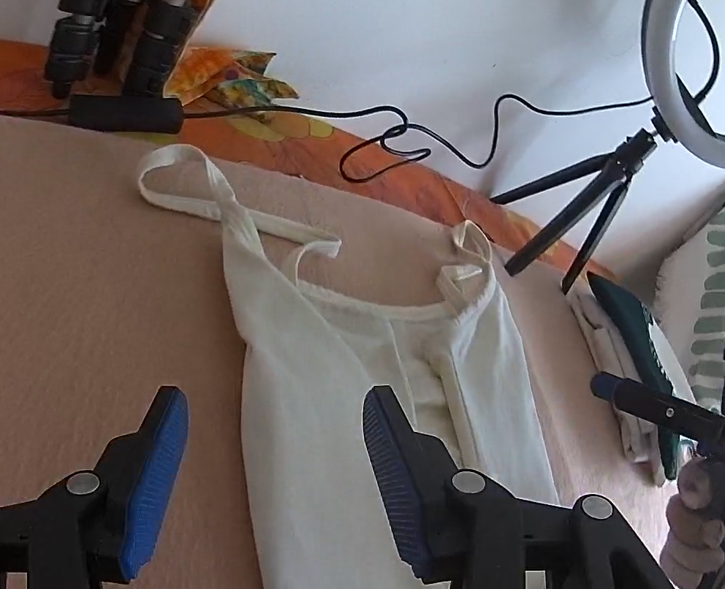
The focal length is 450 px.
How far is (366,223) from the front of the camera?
29.4 centimetres

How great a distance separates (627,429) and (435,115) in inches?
13.99

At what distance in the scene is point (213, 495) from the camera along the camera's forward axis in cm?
14.2

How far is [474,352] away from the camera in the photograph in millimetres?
262

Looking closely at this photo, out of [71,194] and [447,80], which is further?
[447,80]

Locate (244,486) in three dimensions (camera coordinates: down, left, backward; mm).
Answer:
(71, 41, -151)

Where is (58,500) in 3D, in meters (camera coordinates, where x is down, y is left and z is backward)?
(0.038, 0.052, -0.060)

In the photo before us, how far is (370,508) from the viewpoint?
0.169m

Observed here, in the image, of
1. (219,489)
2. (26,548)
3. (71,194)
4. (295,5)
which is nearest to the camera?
(26,548)

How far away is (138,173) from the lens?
201mm

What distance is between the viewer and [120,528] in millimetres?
61

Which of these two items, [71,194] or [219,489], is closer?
[219,489]

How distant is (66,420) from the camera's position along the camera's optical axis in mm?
122

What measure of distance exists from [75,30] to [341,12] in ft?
0.590

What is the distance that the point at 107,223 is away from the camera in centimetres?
17.5

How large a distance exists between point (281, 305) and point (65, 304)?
0.087m

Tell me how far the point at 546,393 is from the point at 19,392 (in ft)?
1.095

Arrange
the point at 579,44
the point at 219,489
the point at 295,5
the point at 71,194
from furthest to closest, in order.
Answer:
the point at 579,44, the point at 295,5, the point at 71,194, the point at 219,489

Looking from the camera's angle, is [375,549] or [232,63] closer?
[375,549]

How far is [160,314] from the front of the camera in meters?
0.169

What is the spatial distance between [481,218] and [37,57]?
412 mm

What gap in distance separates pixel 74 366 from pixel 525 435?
24.8 centimetres

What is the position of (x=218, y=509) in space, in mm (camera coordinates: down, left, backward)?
(77, 47, -140)
